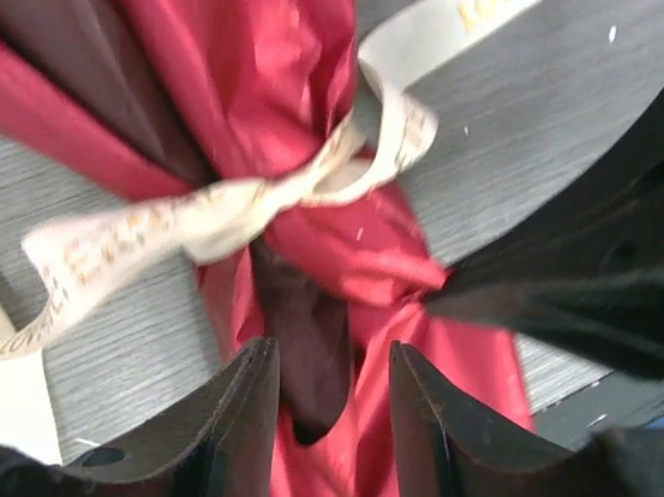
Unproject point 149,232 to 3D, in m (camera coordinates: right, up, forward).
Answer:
(-0.049, 0.004, 0.151)

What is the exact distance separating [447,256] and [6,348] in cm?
18.2

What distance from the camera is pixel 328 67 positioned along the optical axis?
6.70 inches

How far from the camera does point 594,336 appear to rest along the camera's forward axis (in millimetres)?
175

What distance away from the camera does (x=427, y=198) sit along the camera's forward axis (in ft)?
0.790

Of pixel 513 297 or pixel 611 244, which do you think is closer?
pixel 611 244

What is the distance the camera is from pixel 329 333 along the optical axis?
18.5cm

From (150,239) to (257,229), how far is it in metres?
0.032

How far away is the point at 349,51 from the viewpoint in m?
0.169

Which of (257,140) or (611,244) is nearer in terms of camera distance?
(611,244)

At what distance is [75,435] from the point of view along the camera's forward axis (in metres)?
0.220

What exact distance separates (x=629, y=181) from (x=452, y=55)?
11.0 cm

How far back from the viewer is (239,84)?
0.536 ft

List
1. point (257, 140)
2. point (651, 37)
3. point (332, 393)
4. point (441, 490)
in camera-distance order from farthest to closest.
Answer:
point (651, 37) > point (332, 393) > point (257, 140) > point (441, 490)

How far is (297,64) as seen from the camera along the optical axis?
0.548ft

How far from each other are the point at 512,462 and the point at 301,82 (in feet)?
0.433

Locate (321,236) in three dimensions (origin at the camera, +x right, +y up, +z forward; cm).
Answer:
(-0.3, 0.3, 16.9)

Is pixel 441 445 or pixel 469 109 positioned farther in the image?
pixel 469 109

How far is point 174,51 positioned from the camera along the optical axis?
149 millimetres

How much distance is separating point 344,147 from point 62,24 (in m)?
0.080

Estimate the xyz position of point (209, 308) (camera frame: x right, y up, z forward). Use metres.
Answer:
(-0.044, -0.022, 0.200)

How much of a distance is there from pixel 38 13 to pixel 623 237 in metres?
0.154

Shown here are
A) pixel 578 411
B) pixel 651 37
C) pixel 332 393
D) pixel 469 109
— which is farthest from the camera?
pixel 578 411
